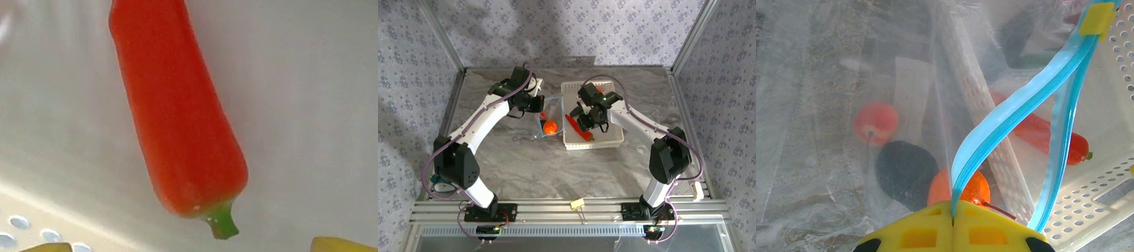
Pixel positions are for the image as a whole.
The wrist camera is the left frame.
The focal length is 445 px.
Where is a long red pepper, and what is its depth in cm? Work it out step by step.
Location: (164, 70)
Opposite edges: (115, 44), (189, 20)
Apparent span = sqrt((189 - 115)^2 + (44 - 20)^2) = 78 px
Physical span: about 3.2 cm
Distance from the camera = focal length * physical span / apparent span = 445 * 3.2 / 78 = 18.3 cm
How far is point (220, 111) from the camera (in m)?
0.182
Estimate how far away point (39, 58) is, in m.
0.203
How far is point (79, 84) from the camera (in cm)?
20.5
